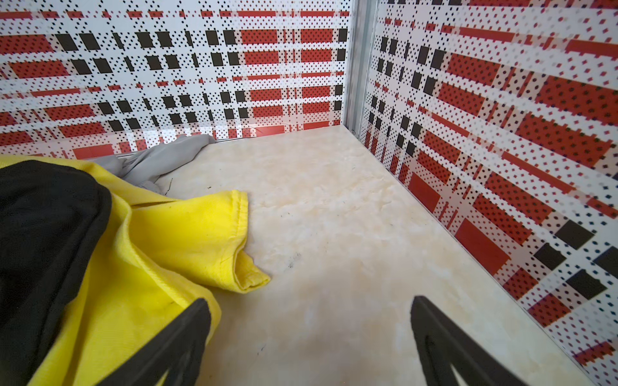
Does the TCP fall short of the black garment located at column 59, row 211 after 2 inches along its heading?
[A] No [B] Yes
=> B
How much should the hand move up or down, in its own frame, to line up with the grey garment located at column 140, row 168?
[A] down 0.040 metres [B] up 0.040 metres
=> A
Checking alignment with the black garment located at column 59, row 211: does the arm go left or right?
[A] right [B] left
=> B
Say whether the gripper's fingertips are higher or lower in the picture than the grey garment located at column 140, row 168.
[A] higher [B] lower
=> B
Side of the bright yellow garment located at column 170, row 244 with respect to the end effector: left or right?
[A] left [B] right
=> A
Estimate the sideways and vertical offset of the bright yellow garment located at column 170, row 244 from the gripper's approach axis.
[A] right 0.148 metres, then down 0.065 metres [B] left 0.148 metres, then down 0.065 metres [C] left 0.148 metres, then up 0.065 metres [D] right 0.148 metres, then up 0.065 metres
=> B
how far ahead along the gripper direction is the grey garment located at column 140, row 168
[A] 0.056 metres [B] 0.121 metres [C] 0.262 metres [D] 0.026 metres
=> C
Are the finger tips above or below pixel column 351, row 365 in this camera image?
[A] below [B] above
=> B
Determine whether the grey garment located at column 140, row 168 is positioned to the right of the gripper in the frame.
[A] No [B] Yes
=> A
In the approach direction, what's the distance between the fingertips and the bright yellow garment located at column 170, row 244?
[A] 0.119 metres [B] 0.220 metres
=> A
